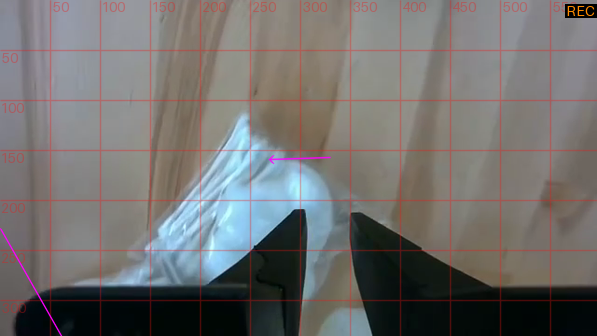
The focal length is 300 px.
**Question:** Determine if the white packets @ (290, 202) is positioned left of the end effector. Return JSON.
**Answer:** {"result": true}

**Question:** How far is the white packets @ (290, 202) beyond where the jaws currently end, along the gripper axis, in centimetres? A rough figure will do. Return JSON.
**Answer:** {"result_cm": 3}

